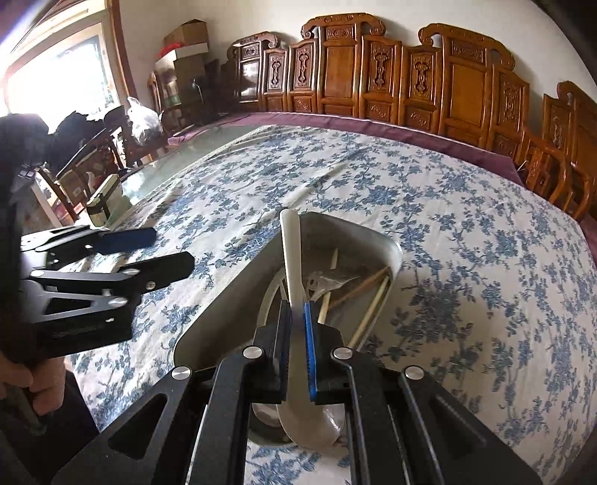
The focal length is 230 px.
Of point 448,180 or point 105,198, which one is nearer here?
point 448,180

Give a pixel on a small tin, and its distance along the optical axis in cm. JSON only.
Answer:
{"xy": [105, 199], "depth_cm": 42.3}

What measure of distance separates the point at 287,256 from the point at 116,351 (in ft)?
0.85

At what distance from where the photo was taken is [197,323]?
6.77 inches

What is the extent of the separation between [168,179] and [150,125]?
1.42m

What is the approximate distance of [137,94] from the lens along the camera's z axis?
1282mm

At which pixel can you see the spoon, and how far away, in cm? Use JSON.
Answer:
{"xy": [294, 299], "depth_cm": 13.3}

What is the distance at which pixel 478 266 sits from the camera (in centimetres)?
23.3

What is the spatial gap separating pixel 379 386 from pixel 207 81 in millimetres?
1974

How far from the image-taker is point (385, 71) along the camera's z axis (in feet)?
2.81

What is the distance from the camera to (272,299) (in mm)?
215

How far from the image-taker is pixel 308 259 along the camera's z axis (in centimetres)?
27.2

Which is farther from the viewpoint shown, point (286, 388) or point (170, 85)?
point (170, 85)

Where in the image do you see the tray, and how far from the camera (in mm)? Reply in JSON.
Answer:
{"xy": [224, 308], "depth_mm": 195}

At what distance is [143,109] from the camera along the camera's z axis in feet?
4.25

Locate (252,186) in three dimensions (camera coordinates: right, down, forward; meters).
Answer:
(-0.083, -0.123, 0.413)

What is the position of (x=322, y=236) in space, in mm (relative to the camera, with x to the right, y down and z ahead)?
(29, -18, 263)

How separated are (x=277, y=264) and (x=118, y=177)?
607mm

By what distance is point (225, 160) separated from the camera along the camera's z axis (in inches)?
20.80

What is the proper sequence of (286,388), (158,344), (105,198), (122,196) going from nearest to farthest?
(286,388) → (158,344) → (105,198) → (122,196)
